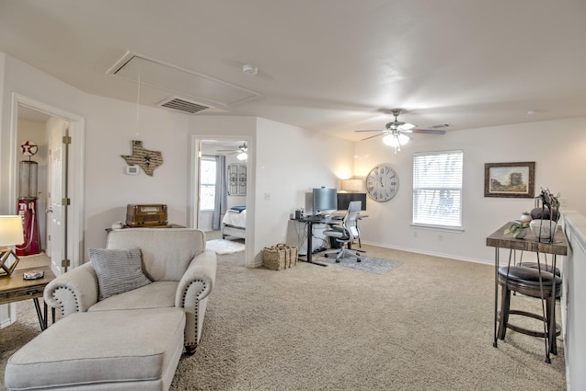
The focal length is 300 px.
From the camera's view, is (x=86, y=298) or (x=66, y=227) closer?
(x=86, y=298)

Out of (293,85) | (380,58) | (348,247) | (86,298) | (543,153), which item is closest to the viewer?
(86,298)

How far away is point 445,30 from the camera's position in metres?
2.08

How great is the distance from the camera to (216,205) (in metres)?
8.54

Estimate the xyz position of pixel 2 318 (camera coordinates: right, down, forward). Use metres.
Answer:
(-2.53, 1.07, 2.58)

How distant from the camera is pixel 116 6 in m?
1.86

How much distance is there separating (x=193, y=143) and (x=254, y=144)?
0.92 meters

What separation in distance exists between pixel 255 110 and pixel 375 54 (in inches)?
87.5

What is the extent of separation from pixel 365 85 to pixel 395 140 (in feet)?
4.08

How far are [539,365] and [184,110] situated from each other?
4.64 meters

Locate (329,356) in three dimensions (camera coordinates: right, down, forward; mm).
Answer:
(283, 1236, 2280)

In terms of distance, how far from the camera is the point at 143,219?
147 inches

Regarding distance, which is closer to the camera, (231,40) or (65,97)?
(231,40)

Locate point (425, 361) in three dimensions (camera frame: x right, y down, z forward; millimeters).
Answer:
(1000, 1250, 2241)

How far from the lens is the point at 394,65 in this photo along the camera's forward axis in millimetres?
2681

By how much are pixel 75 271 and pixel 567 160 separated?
6.27 m

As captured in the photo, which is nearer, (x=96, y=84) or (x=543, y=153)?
(x=96, y=84)

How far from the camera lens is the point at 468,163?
533cm

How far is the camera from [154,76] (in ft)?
9.74

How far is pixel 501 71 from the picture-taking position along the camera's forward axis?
9.01 ft

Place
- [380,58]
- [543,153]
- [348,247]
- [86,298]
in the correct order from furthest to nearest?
[348,247]
[543,153]
[380,58]
[86,298]

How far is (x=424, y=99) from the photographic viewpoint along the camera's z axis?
3.65 m

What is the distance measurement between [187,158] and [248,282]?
2075 millimetres
